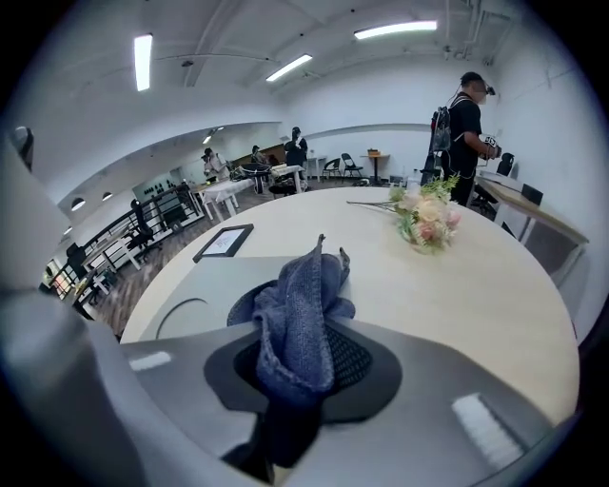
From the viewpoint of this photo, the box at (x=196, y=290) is 7 inches away.
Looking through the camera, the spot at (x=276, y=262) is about 8 inches away.
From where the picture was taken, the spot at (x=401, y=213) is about 12 inches away.
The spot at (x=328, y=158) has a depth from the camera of 163 inches.
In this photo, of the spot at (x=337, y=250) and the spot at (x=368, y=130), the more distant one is the spot at (x=368, y=130).
